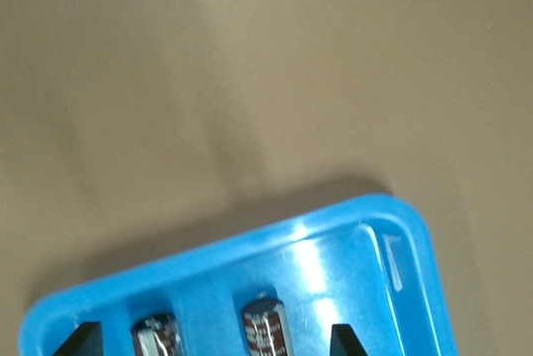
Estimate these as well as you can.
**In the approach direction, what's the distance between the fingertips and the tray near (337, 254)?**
10.3 centimetres from the fingertips.

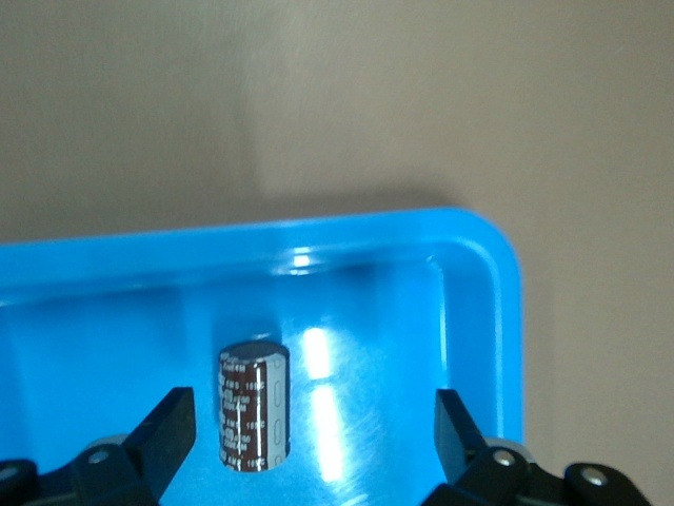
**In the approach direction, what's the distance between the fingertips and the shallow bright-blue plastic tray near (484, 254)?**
1.5 centimetres from the fingertips.

